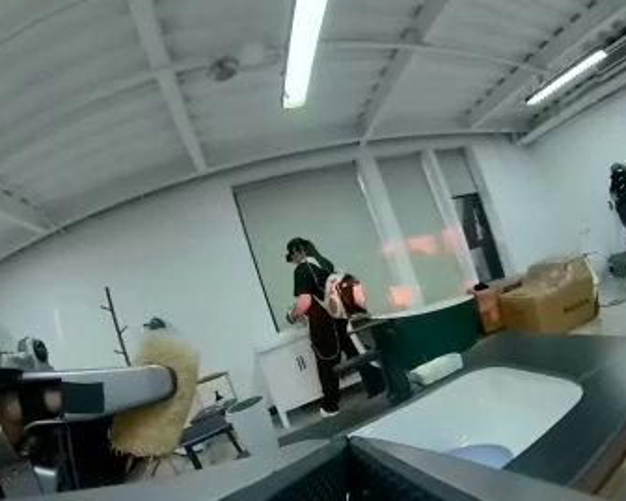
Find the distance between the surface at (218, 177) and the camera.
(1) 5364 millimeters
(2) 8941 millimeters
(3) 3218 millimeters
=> 3
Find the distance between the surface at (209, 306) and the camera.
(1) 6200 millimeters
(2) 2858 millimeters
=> 2
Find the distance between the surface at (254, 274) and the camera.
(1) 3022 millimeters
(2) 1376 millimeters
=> 1
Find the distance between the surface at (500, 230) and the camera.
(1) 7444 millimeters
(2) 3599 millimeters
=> 2
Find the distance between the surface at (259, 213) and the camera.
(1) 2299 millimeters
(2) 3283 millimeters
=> 2
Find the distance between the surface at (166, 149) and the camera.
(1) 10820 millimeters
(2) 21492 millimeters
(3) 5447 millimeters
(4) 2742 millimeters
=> 4
